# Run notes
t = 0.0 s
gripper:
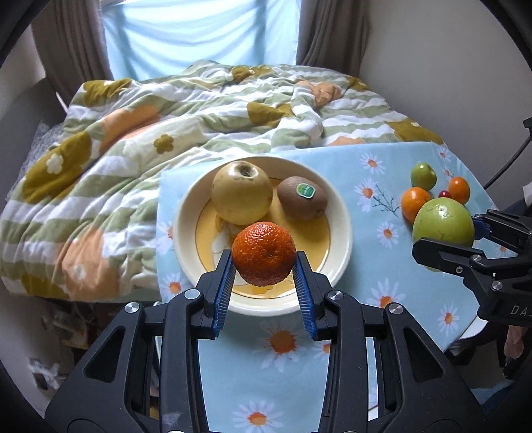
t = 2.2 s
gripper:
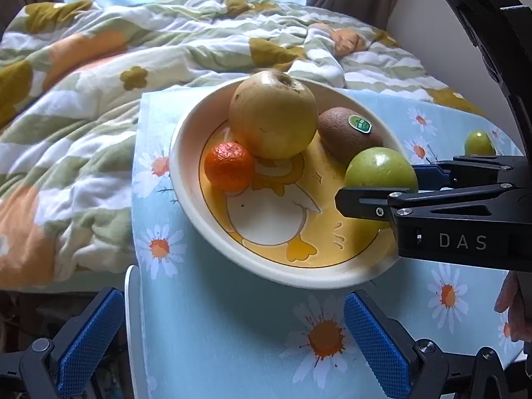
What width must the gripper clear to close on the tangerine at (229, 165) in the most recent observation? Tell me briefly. Close to 0.035 metres.
